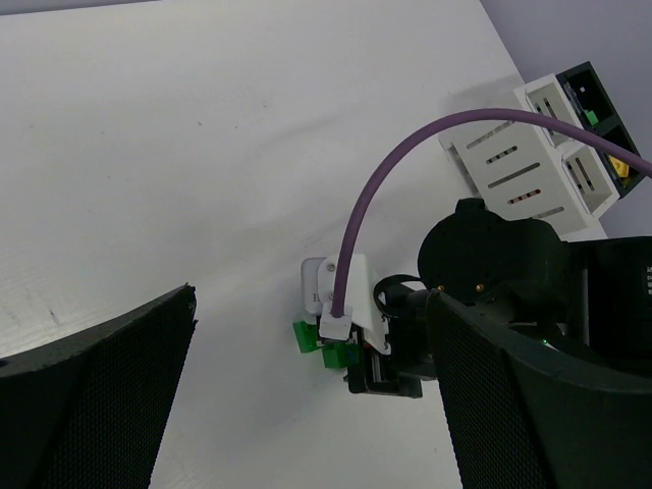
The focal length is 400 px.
Prompt: Which is at a greater distance from the camera, the point at (543, 371) or the point at (526, 52)?
Response: The point at (526, 52)

Prompt: depth from camera for the point at (464, 342)
Measure in cm. No need to be exact.
Response: 11 cm

Prompt: Which one's nearer, the point at (567, 373) or the point at (62, 258)?
Response: The point at (567, 373)

Prompt: Say the depth of the point at (17, 156). Measure in cm. No need to be exact.
Response: 33 cm

